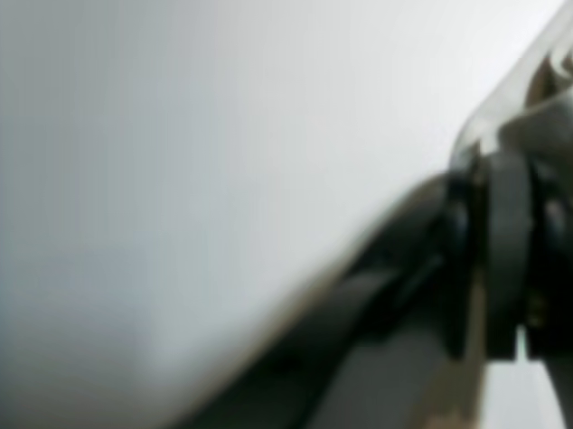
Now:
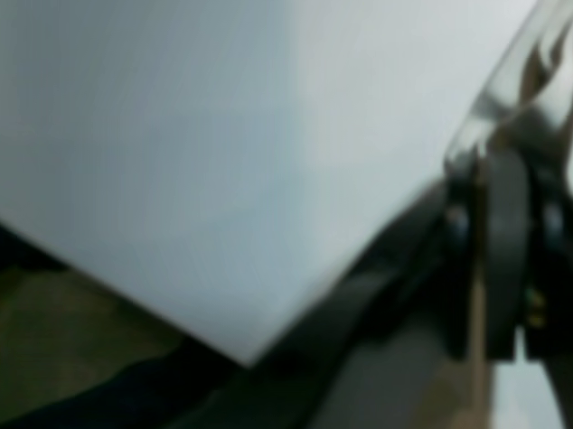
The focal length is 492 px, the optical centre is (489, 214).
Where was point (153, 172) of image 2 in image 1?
out of view
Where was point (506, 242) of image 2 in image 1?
moved
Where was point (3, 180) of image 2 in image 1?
out of view
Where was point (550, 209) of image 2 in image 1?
on the gripper
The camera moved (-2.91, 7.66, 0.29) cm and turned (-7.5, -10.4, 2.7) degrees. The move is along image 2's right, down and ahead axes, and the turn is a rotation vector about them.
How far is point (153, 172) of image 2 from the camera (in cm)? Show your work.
In image 1: out of view, so can't triangulate
Depth by eye: about 12.1 cm
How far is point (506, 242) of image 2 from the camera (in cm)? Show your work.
In image 1: it moved, so can't triangulate
Depth by eye: about 9.3 cm
